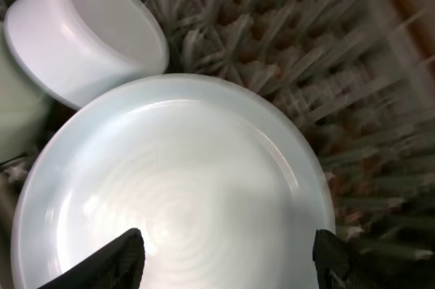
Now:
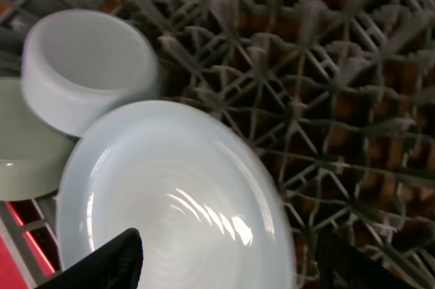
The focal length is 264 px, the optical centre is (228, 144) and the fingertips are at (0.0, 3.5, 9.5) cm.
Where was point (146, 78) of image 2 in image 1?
[160, 62]
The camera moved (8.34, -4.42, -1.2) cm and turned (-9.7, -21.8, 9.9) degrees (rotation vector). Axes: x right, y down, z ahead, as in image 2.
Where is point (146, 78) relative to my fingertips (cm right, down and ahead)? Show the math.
Same point in image 1: (160, 62)
Lens distortion: small
Without the rotation = (160, 62) rotated by (9.7, 21.8, -9.9) degrees = (243, 18)
Shift in x = 243 - 146 = 97 px
Pixels from centre = 243 - 228 = 15 px
Depth = (focal length * move right - pixels from centre * move ahead) / shift = (264 * 8.34 - 15 * (-1.2)) / 97 = (2201.76 - (-18)) / 97 = 2219.76 / 97 = 22.9 cm
Right of the camera = (x - centre x) * depth / focal length = (146 - 228) * 22.9 / 264 = -7.1 cm
Down from the camera = (y - centre y) * depth / focal length = (78 - 144) * 22.9 / 264 = -5.7 cm
From the fingertips = (right, down, depth) - fingertips = (-7.1, -5.7, 22.9) - (0.0, 3.5, 9.5) = (-7.1, -9.2, 13.4) cm
Would the fingertips close on that exact spot? no
